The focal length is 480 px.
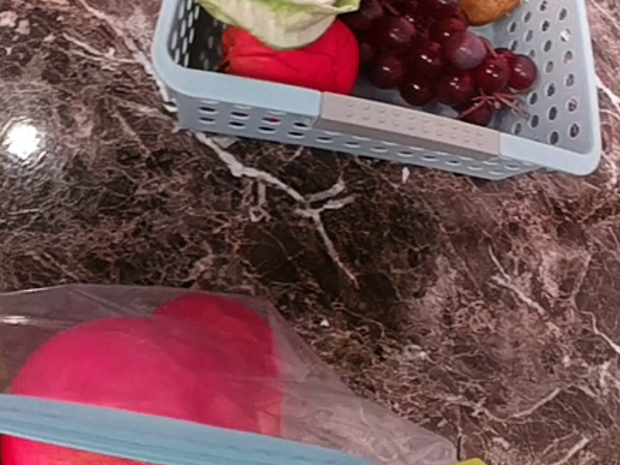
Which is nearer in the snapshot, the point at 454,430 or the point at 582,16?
the point at 582,16

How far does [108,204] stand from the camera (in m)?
0.232

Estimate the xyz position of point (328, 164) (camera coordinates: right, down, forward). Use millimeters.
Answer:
(10, -37, 263)

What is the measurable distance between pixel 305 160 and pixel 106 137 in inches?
4.22

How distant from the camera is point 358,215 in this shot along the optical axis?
26.3 centimetres

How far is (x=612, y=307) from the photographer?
303mm

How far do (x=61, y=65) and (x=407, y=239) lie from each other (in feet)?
0.714

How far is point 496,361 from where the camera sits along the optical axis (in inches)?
10.74

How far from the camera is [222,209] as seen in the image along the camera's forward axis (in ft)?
0.806

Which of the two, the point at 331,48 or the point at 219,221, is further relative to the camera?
the point at 219,221

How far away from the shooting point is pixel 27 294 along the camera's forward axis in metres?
0.214

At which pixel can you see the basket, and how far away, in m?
(461, 139), 0.188 m

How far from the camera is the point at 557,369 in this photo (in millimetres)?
284

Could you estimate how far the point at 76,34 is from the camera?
23.8 centimetres

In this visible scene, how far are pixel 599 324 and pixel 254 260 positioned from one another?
9.65 inches

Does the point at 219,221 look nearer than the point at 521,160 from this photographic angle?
No

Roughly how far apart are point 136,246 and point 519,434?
0.838 ft

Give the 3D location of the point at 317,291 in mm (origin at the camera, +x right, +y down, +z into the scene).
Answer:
(4, 31, 252)
